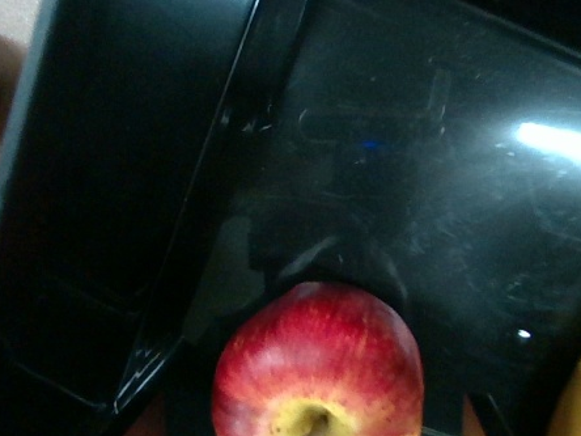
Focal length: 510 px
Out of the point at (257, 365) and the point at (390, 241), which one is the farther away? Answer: The point at (390, 241).
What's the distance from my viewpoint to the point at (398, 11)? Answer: 18.4 cm.
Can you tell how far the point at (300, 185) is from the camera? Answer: 20.3 cm.
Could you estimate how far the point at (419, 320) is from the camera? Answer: 20.4 cm.
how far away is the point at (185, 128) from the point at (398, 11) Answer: 8.8 cm.
